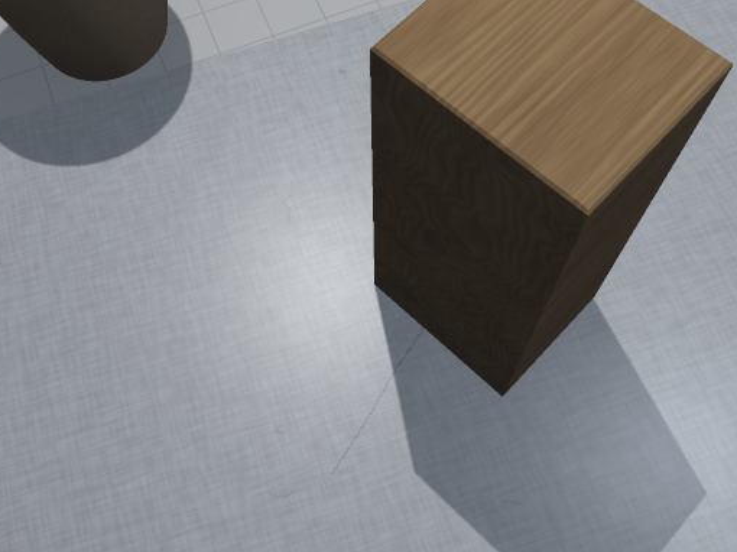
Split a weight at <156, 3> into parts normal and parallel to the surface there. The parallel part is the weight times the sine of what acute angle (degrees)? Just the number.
78
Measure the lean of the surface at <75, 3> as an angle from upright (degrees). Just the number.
7
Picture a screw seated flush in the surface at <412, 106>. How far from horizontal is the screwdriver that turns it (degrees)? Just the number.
0
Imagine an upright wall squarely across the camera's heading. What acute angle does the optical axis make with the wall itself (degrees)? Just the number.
23
